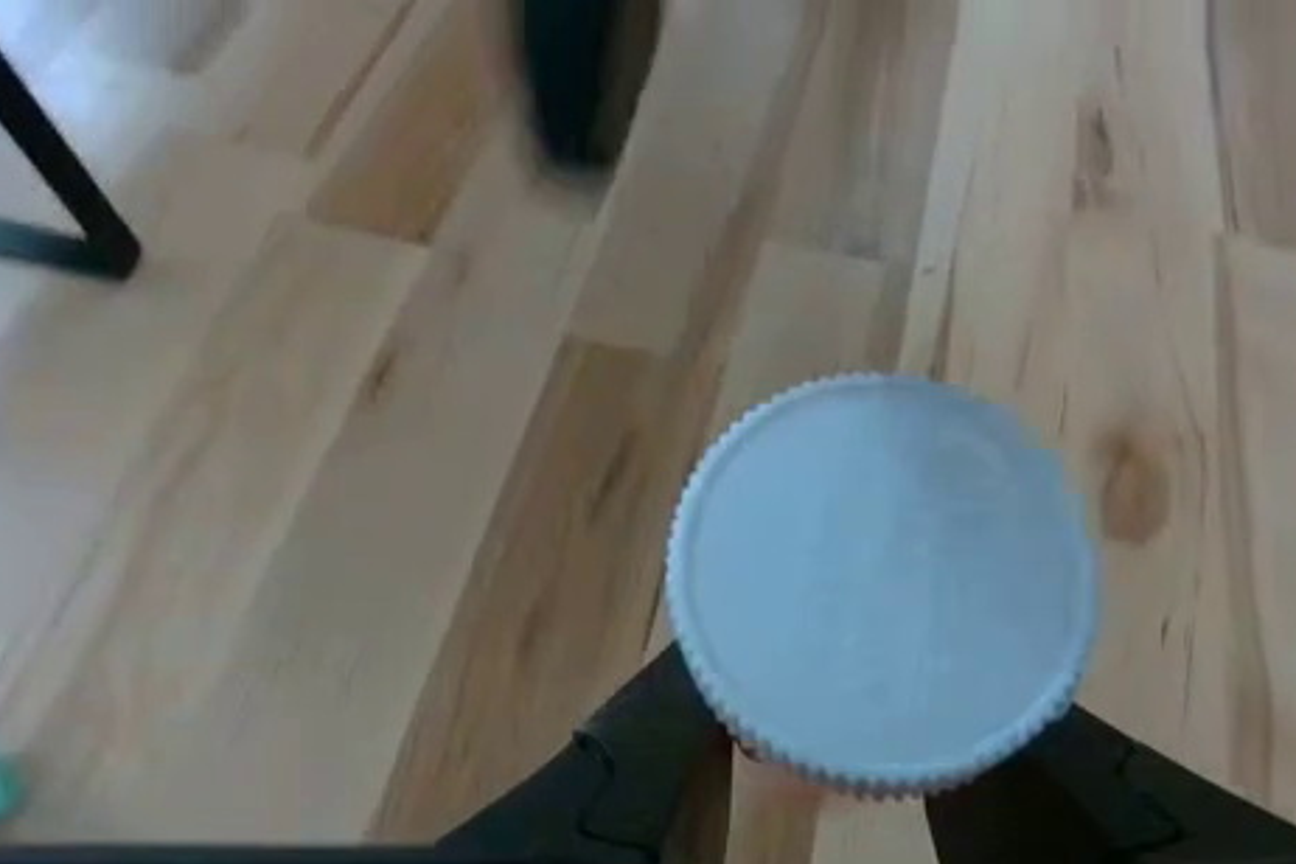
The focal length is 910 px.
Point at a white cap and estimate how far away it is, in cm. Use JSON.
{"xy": [882, 570], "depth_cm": 7.0}
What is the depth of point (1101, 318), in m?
0.257
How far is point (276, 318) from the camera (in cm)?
23.4
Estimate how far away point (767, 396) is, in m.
0.236
